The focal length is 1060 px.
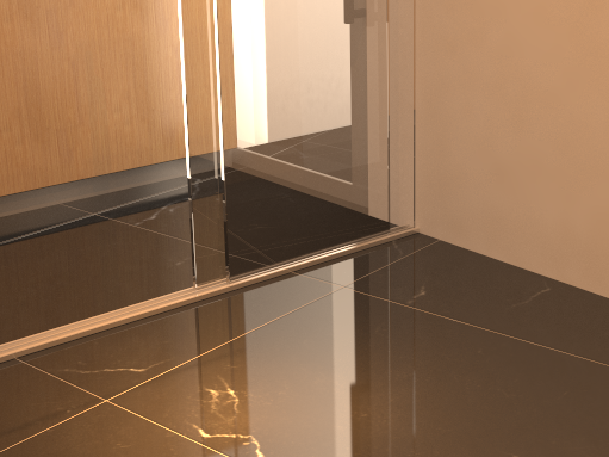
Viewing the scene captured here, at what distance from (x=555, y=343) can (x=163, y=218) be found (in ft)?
5.97

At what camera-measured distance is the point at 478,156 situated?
12.3 feet

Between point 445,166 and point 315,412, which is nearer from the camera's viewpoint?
point 315,412

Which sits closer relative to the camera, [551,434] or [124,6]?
[551,434]

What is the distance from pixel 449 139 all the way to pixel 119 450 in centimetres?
178

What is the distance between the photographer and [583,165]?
3.39 m

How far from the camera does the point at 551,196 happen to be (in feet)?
11.6

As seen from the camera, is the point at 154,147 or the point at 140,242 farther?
the point at 154,147

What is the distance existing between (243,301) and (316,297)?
9.4 inches

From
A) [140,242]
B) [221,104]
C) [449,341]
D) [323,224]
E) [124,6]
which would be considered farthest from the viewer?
[124,6]

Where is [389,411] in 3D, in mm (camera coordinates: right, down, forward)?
(220, 471, 2780)

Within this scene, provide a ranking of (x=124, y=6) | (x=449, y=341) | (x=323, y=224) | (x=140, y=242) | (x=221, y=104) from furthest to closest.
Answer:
(x=124, y=6)
(x=140, y=242)
(x=323, y=224)
(x=221, y=104)
(x=449, y=341)

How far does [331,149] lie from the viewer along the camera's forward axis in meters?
3.73

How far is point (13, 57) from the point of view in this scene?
422cm

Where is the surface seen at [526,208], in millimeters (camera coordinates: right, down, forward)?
(763, -70, 3627)

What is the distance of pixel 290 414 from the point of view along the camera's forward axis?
278 cm

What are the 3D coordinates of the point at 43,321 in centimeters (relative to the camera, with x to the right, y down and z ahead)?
(-82, 29, 339)

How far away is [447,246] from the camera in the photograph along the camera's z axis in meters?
3.94

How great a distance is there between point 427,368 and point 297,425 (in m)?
0.47

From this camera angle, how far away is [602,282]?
3440 mm

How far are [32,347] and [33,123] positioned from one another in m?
1.45

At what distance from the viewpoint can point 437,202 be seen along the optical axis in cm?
397

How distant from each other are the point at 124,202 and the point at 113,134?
0.30 m
